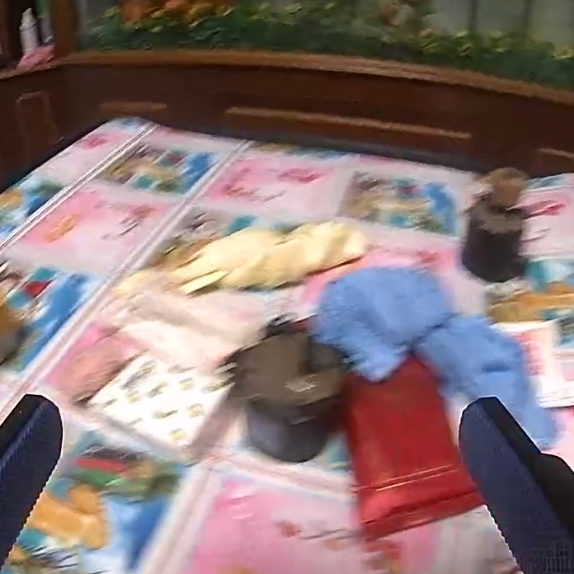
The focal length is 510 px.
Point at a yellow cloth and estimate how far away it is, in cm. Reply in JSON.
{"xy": [277, 256], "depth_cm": 39.2}
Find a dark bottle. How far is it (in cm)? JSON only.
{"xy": [496, 231], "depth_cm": 38.7}
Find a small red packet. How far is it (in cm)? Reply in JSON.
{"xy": [400, 454], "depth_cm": 25.3}
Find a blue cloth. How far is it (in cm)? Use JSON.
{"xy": [393, 331], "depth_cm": 29.8}
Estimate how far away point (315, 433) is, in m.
0.262
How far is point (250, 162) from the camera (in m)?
0.626
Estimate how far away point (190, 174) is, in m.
0.596
